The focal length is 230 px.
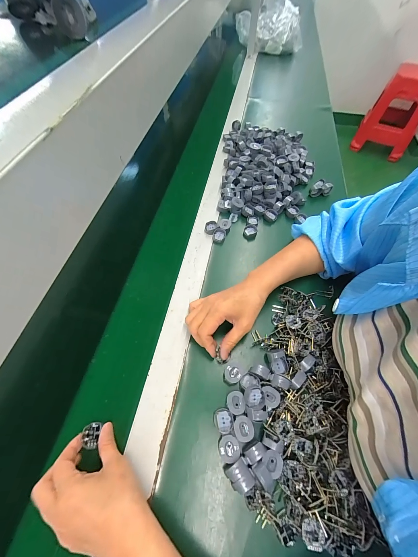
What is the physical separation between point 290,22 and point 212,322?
138.2 centimetres

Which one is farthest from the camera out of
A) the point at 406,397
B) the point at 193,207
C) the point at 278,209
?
the point at 193,207

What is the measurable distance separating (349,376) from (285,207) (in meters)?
0.36

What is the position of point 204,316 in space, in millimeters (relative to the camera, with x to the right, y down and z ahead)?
(-7, 55, 332)

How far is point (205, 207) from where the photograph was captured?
0.53 m

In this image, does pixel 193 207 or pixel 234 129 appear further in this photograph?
pixel 234 129

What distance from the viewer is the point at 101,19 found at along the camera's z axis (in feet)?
1.94

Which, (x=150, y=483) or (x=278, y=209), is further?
(x=278, y=209)

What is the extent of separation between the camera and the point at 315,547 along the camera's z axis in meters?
0.23

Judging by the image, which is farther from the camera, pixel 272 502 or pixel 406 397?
pixel 272 502

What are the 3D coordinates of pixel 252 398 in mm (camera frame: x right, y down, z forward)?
(58, 160, 302)

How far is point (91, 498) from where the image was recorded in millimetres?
226

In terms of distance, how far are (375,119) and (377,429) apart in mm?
2334

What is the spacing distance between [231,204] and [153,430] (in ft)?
1.42

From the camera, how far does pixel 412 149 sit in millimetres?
1789

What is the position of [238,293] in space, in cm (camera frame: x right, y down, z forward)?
(4.4, 2.2, 33.7)

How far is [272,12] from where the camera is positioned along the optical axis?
1.01m

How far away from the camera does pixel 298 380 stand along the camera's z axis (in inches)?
12.59

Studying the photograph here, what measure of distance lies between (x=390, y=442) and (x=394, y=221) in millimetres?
222

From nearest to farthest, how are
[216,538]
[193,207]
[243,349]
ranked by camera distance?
[216,538] → [243,349] → [193,207]

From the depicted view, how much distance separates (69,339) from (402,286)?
0.70m

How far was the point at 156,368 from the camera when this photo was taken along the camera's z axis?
1.123ft

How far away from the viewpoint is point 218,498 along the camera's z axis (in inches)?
10.63
